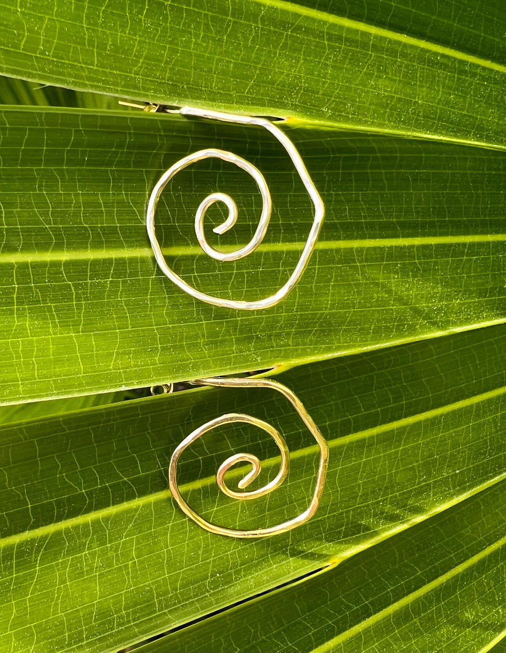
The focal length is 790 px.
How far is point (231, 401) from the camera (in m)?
0.195
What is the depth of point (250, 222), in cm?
18.7
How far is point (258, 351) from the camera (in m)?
0.188
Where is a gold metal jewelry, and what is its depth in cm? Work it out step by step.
Pixel: (232, 207)
Edge pixels: (203, 110), (264, 308)
Span in the image = √((264 − 203)² + (308 − 110)²) = 207 px
True span ≈ 4.7 cm
Distance from the camera = focal length × true span / span in the image = 790 × 4.7 / 207 = 17.9 cm
